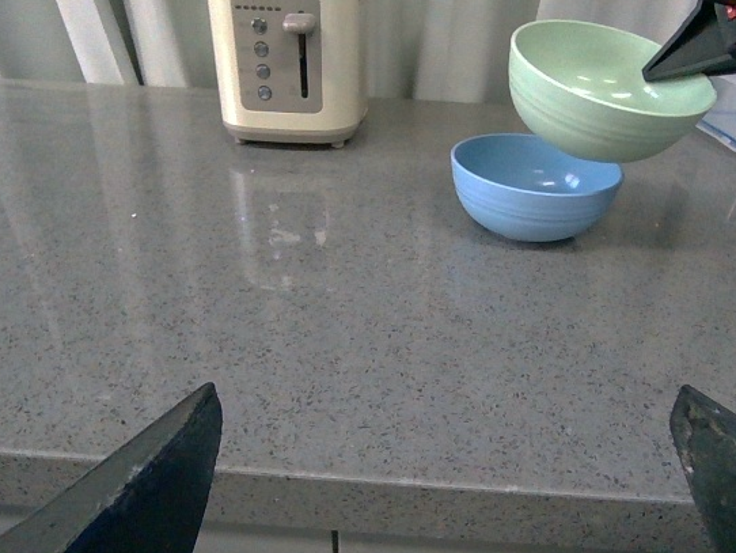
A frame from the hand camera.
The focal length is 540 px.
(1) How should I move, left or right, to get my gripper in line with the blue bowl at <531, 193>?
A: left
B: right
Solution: B: right
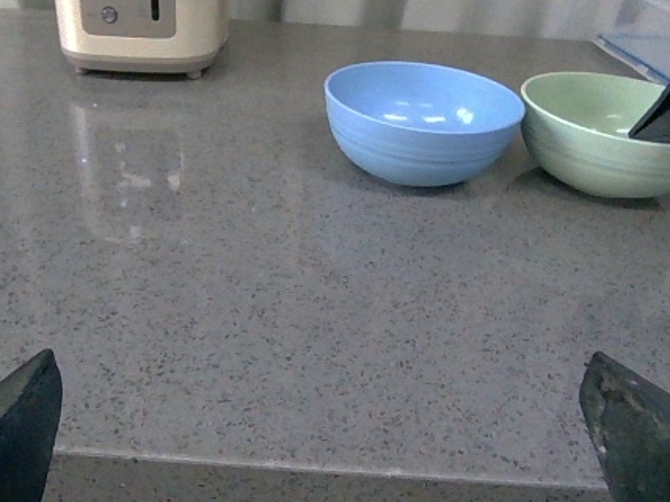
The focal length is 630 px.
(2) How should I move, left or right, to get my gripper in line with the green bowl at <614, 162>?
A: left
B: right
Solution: B: right
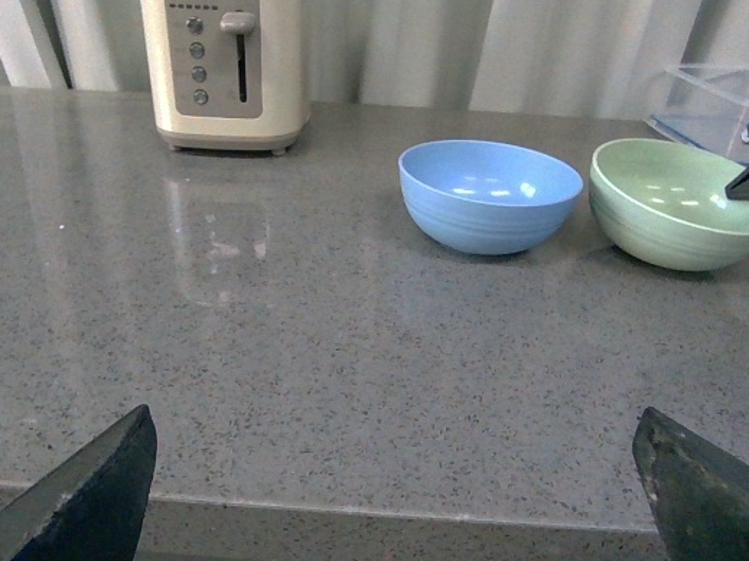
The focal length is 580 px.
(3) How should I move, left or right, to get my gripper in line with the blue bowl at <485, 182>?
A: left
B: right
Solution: B: right
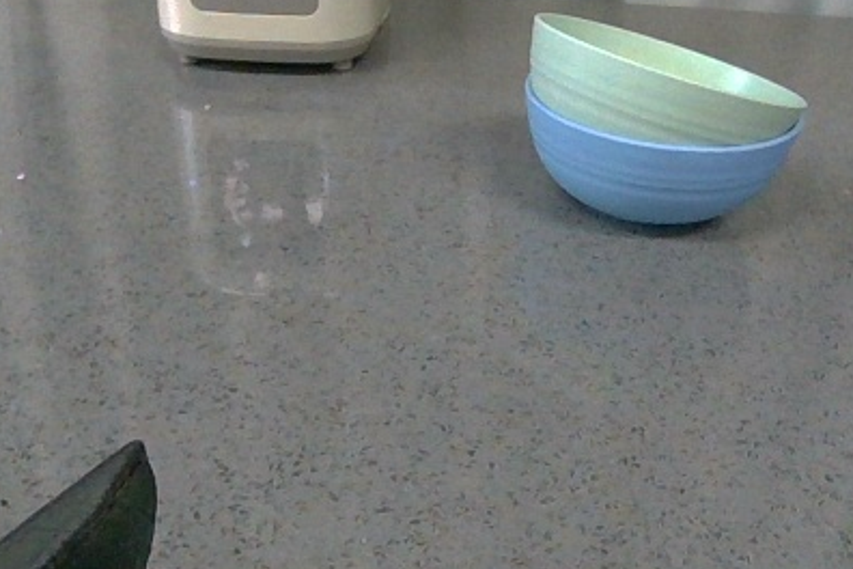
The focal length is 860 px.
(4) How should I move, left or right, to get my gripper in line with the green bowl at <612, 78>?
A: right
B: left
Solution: A: right
